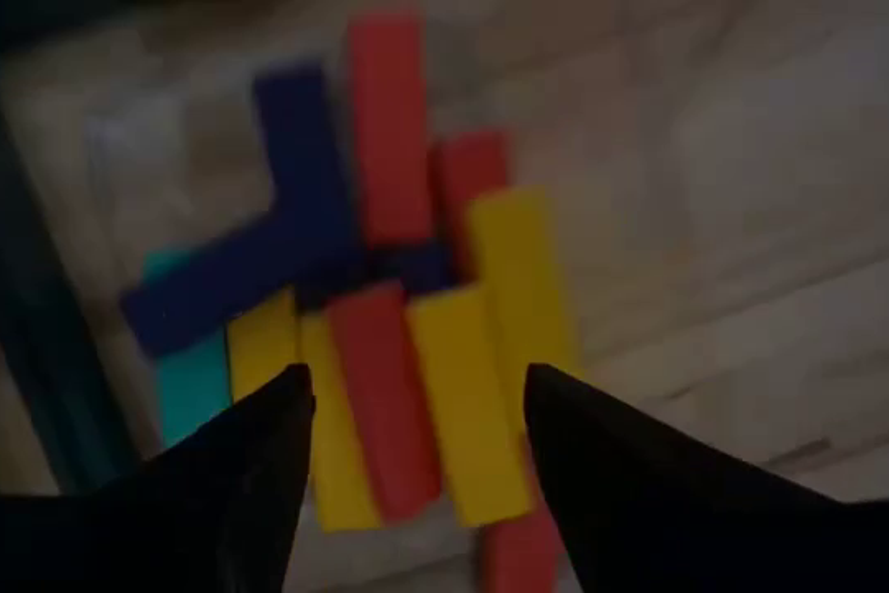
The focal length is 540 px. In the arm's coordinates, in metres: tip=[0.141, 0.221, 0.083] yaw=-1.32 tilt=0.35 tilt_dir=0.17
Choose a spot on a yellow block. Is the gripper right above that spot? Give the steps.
Yellow block: at (478, 438)
Where the gripper would land: (404, 362)
Offset right in the picture ~ 0.024 m
Offset up in the picture ~ -0.025 m
Picture right, in the arm's axes = (cos(yaw), sin(yaw)) = (cos(-1.32), sin(-1.32)) = (0.248, -0.969)
Picture up, in the arm's axes = (-sin(yaw), cos(yaw)) = (0.969, 0.248)
Move = offset right * picture right + offset up * picture up = 0.024 * (0.248, -0.969) + (-0.025) * (0.969, 0.248) = (-0.018, -0.029) m
Target = tip + move = (0.141, 0.221) + (-0.018, -0.029) = (0.123, 0.192) m
Length of the move = sqrt((-0.018)**2 + (-0.029)**2) = 0.034 m
Lined up (within 0.02 m)? 0.034 >= 0.02, so no
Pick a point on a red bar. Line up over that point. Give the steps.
Red bar: at (386, 50)
Where the gripper would land: (404, 362)
Offset right in the picture ~ -0.005 m
Offset up in the picture ~ 0.104 m
Picture right, in the arm's axes = (cos(yaw), sin(yaw)) = (cos(-1.32), sin(-1.32)) = (0.248, -0.969)
Picture up, in the arm's axes = (-sin(yaw), cos(yaw)) = (0.969, 0.248)
Move = offset right * picture right + offset up * picture up = -0.005 * (0.248, -0.969) + 0.104 * (0.969, 0.248) = (0.100, 0.031) m
Target = tip + move = (0.141, 0.221) + (0.100, 0.031) = (0.241, 0.252) m
Length of the move = sqrt(0.100**2 + 0.031**2) = 0.105 m
Lined up to begin with (within 0.02 m)? 0.105 >= 0.02, so no
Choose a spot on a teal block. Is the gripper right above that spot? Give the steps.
Teal block: at (193, 369)
Where the gripper would land: (404, 362)
Offset right in the picture ~ -0.071 m
Offset up in the picture ~ -0.003 m
Picture right, in the arm's axes = (cos(yaw), sin(yaw)) = (cos(-1.32), sin(-1.32)) = (0.248, -0.969)
Picture up, in the arm's axes = (-sin(yaw), cos(yaw)) = (0.969, 0.248)
Move = offset right * picture right + offset up * picture up = -0.071 * (0.248, -0.969) + (-0.003) * (0.969, 0.248) = (-0.021, 0.068) m
Target = tip + move = (0.141, 0.221) + (-0.021, 0.068) = (0.120, 0.289) m
Length of the move = sqrt((-0.021)**2 + 0.068**2) = 0.071 m
Lined up (within 0.02 m)? 0.071 >= 0.02, so no
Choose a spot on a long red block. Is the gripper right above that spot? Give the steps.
Long red block: at (367, 318)
Where the gripper would land: (404, 362)
Offset right in the picture ~ -0.012 m
Offset up in the picture ~ 0.014 m
Picture right, in the arm's axes = (cos(yaw), sin(yaw)) = (cos(-1.32), sin(-1.32)) = (0.248, -0.969)
Picture up, in the arm's axes = (-sin(yaw), cos(yaw)) = (0.969, 0.248)
Move = offset right * picture right + offset up * picture up = -0.012 * (0.248, -0.969) + 0.014 * (0.969, 0.248) = (0.011, 0.015) m
Target = tip + move = (0.141, 0.221) + (0.011, 0.015) = (0.152, 0.236) m
Length of the move = sqrt(0.011**2 + 0.015**2) = 0.019 m
Lined up (within 0.02 m)? 0.019 < 0.02, so yes
